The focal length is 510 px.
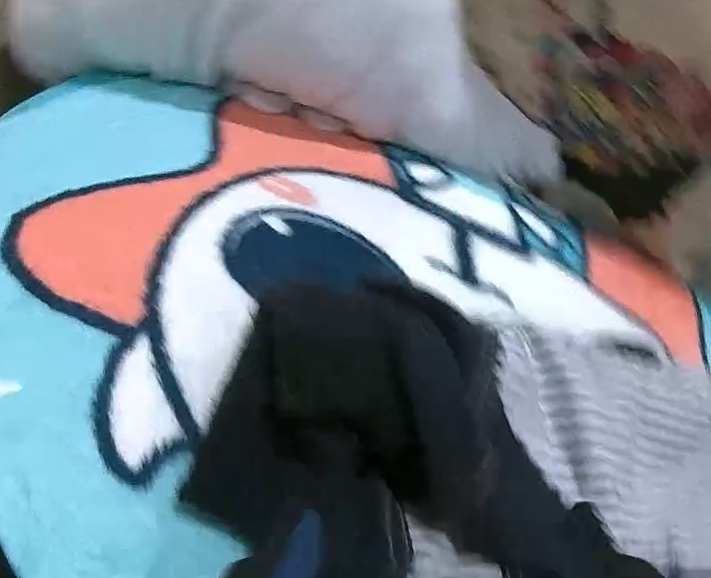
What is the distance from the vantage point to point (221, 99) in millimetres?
365

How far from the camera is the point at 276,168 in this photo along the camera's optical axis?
31.4 centimetres

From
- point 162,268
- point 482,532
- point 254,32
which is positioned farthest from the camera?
point 254,32

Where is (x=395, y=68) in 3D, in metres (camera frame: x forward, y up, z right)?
(0.315, 0.147, 0.021)

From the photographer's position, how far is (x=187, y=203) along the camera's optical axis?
0.259 m

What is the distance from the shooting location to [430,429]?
158 millimetres

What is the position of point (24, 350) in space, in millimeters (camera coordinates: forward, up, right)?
(166, -17, -130)

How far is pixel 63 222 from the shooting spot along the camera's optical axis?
8.64 inches

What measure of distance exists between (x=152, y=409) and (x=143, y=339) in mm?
32

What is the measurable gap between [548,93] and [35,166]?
333 mm

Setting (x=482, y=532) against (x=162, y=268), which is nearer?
(x=482, y=532)

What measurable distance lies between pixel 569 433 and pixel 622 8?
10.51 inches

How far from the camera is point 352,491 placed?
15.5 centimetres

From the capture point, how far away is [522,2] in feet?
0.984

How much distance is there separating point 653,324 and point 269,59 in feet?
1.080

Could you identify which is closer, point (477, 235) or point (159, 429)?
point (159, 429)

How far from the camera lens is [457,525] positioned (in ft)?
0.497

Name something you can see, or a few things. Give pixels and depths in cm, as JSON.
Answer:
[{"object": "turquoise blanket", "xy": [34, 500], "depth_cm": 13.0}, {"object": "pants", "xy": [364, 401], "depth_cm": 16.1}]
